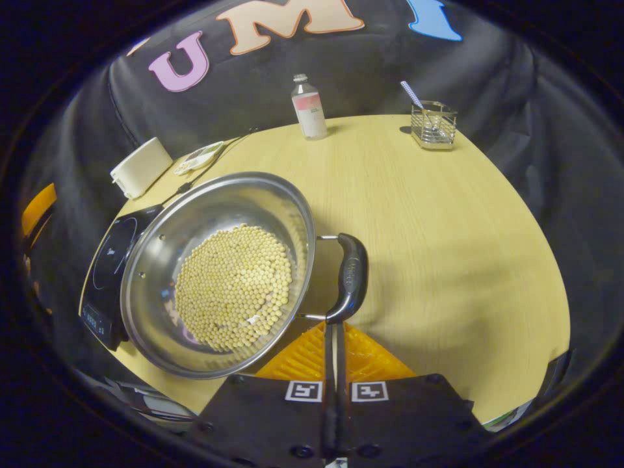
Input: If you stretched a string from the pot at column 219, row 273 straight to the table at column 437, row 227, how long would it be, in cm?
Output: 29.6 centimetres
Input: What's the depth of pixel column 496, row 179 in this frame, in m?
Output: 0.252 metres
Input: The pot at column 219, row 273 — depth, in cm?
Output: 26.5 centimetres
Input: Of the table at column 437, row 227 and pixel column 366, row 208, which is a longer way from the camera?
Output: pixel column 366, row 208
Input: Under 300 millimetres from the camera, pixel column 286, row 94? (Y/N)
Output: N
